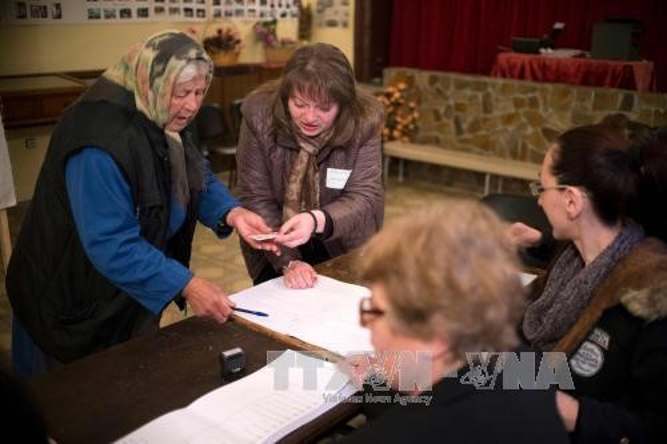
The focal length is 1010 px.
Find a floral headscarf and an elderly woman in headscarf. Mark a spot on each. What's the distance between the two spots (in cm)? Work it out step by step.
Floral headscarf: pixel (155, 95), depth ≈ 260.3 cm
Elderly woman in headscarf: pixel (122, 212), depth ≈ 254.5 cm
Gap across the image ≈ 31.1 cm
Depth gap = 260.3 − 254.5 = 5.8 cm
Straight-line distance = √(gap across the image² + depth gap²) = √(31.1² + 5.8²) = 31.6 cm
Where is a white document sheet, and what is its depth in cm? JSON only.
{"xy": [311, 312], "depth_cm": 273.4}
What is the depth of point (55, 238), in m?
2.643
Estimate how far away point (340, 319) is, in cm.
269.1
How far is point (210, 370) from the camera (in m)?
2.448
